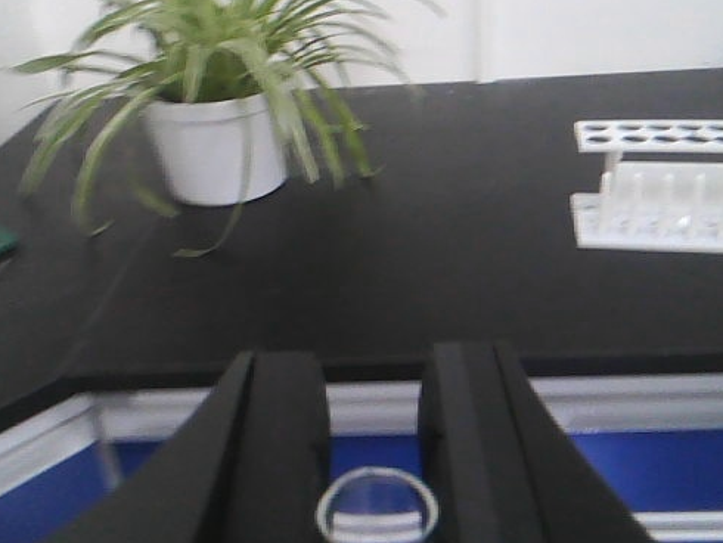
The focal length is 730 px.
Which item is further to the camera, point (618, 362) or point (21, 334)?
point (21, 334)

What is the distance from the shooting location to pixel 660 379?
0.607 meters

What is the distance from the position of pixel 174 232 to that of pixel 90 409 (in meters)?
0.217

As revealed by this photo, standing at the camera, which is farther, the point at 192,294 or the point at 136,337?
the point at 192,294

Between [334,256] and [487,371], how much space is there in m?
0.621

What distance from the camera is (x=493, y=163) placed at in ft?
2.979

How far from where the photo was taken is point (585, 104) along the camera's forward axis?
1.073 meters

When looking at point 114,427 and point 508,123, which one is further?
point 508,123

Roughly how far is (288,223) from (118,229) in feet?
0.621

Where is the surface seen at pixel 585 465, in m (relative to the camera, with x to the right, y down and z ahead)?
(0.027, 0.023, 0.090)

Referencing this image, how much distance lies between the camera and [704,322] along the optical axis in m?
0.603

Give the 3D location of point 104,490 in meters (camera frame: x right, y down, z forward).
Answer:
(-0.239, 0.203, 0.700)

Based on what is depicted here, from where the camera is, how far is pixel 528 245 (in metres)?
0.726

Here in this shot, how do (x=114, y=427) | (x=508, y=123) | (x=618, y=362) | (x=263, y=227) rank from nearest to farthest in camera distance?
(x=618, y=362) < (x=114, y=427) < (x=263, y=227) < (x=508, y=123)

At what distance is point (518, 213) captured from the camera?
78.7cm

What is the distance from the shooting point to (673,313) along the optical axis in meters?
0.615

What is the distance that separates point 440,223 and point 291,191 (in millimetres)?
198

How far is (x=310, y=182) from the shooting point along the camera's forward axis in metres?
0.891

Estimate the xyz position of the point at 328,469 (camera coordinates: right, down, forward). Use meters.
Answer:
(-0.004, 0.026, 0.099)

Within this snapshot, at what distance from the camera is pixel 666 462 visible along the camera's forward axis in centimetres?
66.6

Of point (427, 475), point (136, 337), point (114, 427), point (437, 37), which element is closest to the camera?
point (427, 475)

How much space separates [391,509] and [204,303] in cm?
59.7

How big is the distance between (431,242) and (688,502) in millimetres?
339
